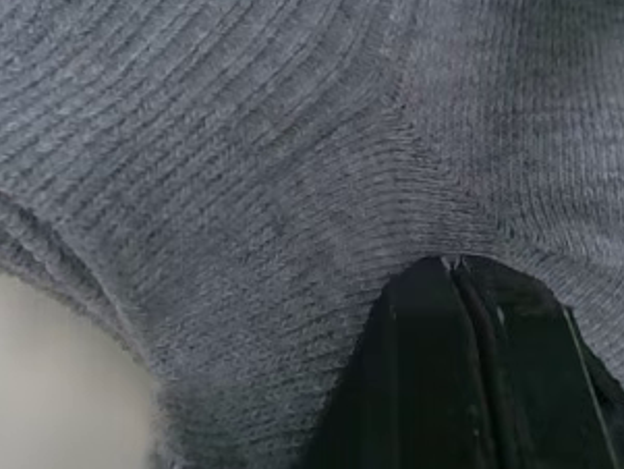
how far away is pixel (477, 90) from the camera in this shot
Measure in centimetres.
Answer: 10.2 centimeters.
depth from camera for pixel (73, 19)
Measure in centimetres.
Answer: 8.9 centimeters.
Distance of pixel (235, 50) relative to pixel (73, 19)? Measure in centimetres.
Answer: 1.7 centimeters.
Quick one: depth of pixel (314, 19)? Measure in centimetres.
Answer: 9.4 centimeters.
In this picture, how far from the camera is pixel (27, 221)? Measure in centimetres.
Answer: 8.0 centimeters.
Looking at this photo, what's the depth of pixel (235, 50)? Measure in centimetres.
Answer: 8.9 centimeters.
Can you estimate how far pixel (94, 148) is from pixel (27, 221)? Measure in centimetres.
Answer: 0.9 centimeters.
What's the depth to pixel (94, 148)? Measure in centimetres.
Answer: 8.1 centimeters.
